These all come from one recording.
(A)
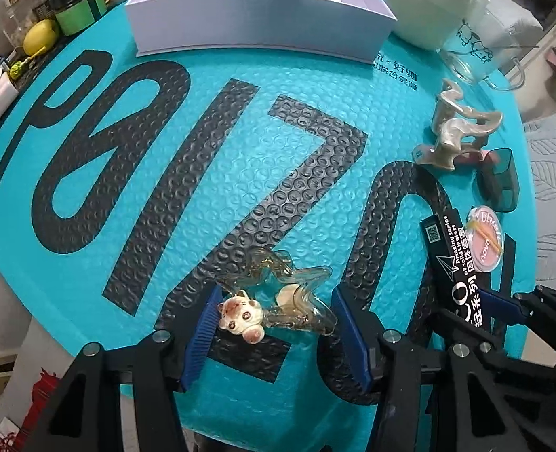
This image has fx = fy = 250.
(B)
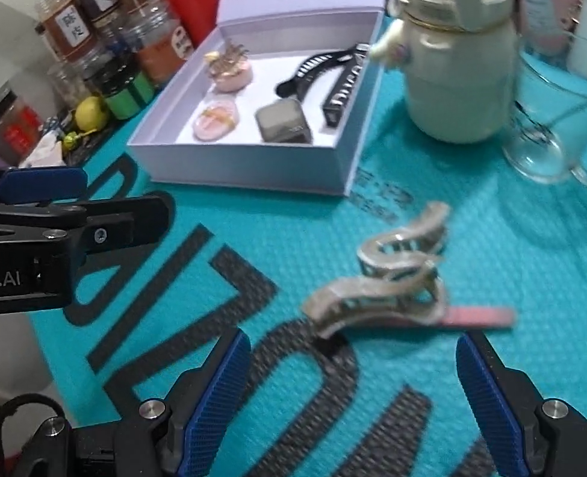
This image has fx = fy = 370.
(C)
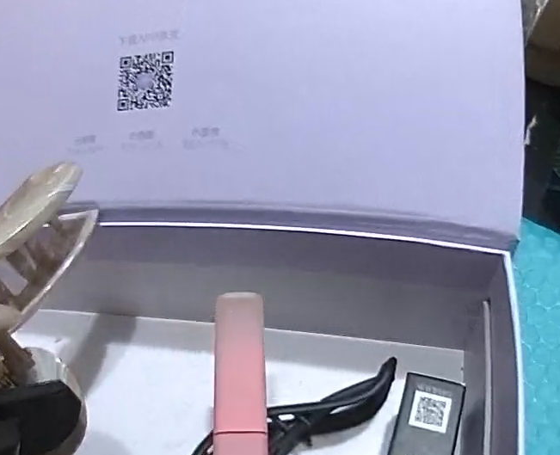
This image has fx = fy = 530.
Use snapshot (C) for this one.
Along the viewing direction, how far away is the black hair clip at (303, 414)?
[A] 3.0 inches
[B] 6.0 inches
[B] 6.0 inches
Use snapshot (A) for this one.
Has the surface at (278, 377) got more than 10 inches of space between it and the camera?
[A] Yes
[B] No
[B] No
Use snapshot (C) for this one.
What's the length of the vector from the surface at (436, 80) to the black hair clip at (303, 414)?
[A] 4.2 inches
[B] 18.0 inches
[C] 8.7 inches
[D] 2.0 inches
[A] 4.2 inches
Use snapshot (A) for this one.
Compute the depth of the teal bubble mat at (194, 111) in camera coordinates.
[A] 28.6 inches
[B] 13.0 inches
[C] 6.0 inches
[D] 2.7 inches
[C] 6.0 inches
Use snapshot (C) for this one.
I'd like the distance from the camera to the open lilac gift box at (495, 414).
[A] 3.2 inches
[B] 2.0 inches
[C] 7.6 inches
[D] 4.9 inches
[D] 4.9 inches
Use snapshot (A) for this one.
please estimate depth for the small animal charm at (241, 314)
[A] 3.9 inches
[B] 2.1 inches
[A] 3.9 inches
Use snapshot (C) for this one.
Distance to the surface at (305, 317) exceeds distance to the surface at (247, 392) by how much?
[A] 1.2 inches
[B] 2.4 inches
[B] 2.4 inches
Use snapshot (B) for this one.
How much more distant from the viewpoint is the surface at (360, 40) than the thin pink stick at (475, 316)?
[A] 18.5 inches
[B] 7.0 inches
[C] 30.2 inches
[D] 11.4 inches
[B] 7.0 inches
